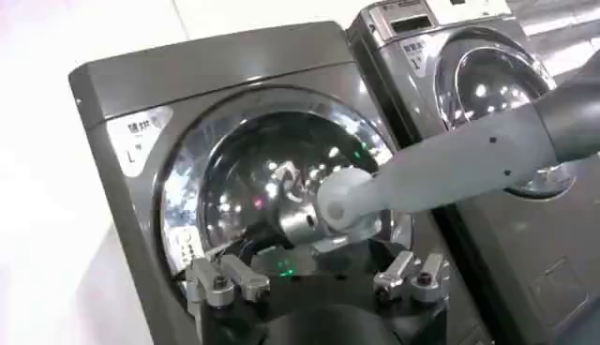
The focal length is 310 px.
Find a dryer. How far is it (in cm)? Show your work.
Location: (226, 117)
Opposite edges: (112, 212), (385, 124)
Size in the image = √((385 - 112)² + (212 - 124)²) = 287 px
Actual size ≈ 68.2 cm
Depth = focal length × actual size / size in the image = 310 × 68.2 / 287 = 73.7 cm
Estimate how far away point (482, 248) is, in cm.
79.4
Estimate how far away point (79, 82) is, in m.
0.650
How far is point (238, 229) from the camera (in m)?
0.640
